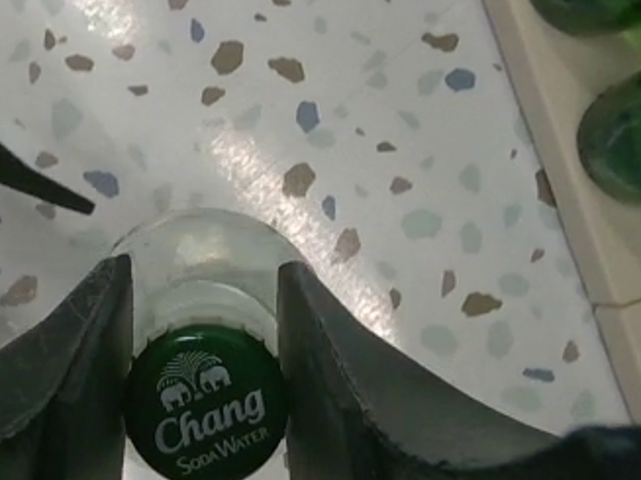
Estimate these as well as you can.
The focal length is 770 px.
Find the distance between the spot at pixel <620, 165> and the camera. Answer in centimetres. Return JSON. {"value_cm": 35.9}
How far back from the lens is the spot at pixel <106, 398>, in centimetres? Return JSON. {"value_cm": 8.1}
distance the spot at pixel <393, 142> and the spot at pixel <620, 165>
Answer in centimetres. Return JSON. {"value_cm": 10.4}
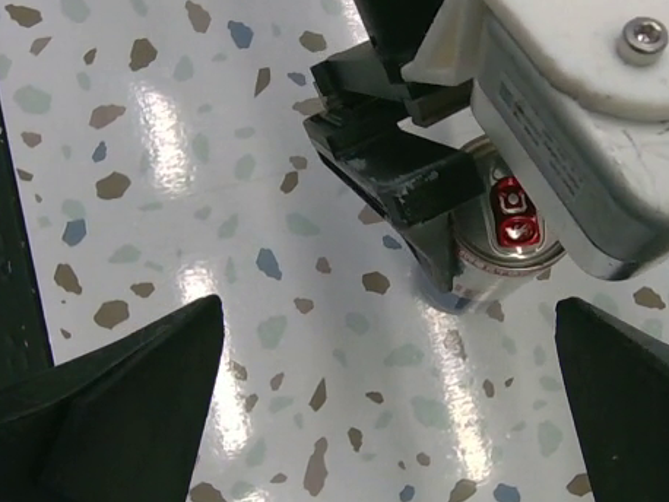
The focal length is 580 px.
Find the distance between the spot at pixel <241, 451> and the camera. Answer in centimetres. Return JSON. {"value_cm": 32.1}
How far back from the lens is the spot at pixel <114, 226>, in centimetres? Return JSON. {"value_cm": 33.0}
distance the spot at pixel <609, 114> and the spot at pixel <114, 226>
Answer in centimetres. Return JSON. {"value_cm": 29.9}
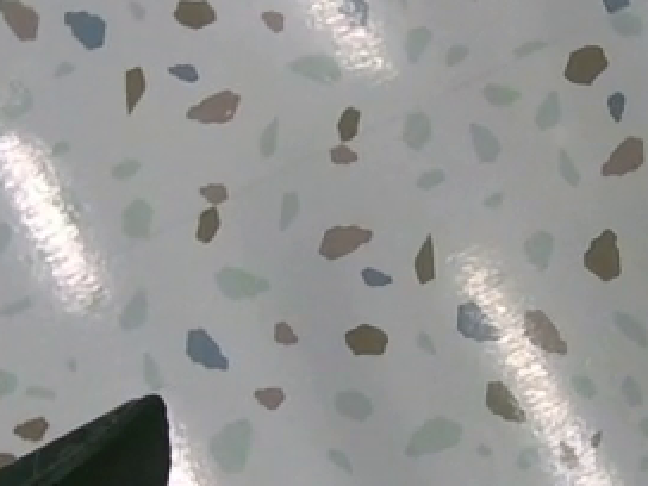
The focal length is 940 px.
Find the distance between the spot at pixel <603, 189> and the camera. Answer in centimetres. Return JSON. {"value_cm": 36.2}
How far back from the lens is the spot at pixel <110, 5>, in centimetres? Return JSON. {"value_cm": 38.8}
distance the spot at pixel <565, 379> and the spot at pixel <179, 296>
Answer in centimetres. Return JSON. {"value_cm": 15.1}
